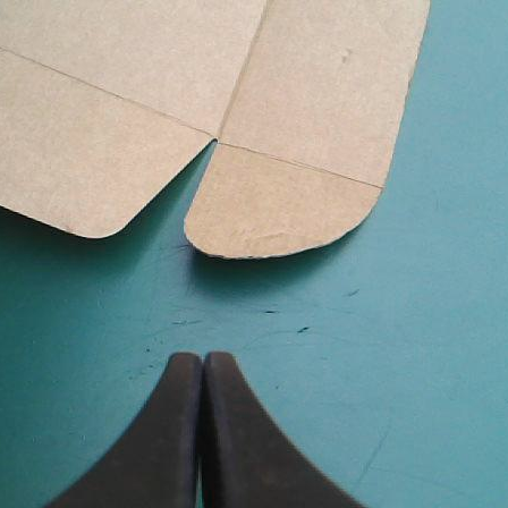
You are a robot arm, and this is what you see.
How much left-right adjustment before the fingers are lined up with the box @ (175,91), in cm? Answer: left 1.4
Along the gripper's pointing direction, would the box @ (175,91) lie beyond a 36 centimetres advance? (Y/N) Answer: N
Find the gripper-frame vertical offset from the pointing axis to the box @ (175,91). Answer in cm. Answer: up 4.1
